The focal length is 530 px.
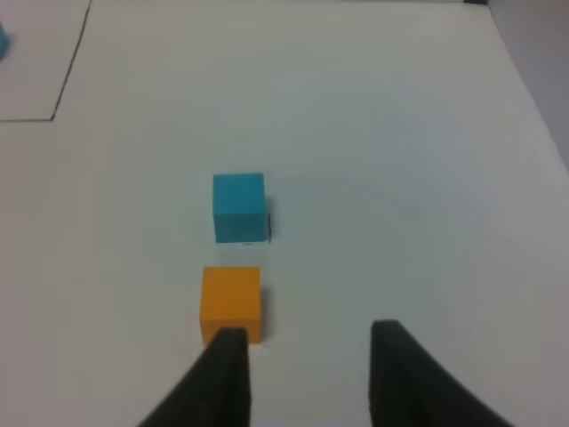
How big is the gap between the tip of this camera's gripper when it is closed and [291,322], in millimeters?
271

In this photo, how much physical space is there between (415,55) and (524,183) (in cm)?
20.7

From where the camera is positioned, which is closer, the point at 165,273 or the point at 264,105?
the point at 165,273

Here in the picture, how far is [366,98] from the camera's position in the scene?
1.821 feet

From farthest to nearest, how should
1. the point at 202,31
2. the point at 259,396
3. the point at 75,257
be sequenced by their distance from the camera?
1. the point at 202,31
2. the point at 75,257
3. the point at 259,396

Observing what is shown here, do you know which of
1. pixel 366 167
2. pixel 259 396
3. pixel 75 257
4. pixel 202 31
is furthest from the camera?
pixel 202 31

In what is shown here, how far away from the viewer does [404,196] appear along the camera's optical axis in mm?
468

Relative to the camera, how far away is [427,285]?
409 millimetres

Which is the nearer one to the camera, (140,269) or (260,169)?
(140,269)

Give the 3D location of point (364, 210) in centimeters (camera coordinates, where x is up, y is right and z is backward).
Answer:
(0.6, 7.0, -45.7)

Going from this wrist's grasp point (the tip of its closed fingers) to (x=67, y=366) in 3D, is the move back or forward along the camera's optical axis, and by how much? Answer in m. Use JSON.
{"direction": "back", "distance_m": 0.021}

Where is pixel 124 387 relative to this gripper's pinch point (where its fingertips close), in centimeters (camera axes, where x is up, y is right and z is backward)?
(-8.0, -10.8, -23.1)

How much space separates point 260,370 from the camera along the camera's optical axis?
0.36 metres

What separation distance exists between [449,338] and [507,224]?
12.5cm

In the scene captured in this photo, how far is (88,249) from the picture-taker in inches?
16.57

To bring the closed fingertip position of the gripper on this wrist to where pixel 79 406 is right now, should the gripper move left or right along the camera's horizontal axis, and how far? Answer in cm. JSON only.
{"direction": "left", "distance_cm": 4.2}

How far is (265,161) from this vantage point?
0.49 metres

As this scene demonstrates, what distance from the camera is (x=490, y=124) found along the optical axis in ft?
1.74

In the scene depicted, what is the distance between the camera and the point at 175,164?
1.589 ft

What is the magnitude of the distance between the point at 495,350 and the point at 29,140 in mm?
430

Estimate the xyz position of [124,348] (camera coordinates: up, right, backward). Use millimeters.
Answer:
(-90, -109, -371)

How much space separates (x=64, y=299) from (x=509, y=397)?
34.6 centimetres

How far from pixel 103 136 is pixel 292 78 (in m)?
0.20

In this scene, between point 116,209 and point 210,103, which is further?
point 210,103

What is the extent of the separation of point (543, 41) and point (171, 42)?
0.40m

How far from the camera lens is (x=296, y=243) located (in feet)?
1.42

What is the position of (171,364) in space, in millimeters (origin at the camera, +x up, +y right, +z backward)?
(-100, -75, -364)
